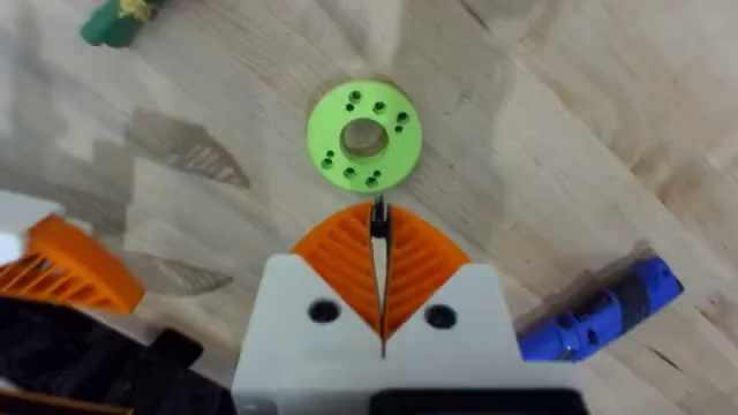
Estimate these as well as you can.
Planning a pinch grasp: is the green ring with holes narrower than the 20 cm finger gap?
Yes
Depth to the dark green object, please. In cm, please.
27.9
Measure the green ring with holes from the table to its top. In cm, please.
2.1
